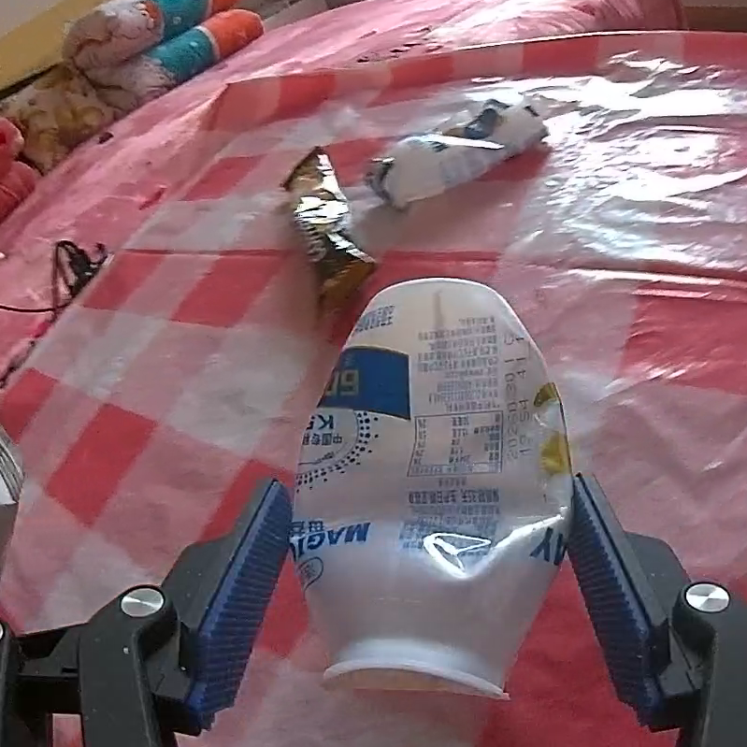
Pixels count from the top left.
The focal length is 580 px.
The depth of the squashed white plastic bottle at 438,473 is 11.5 centimetres.
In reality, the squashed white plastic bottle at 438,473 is 5.8 centimetres wide.
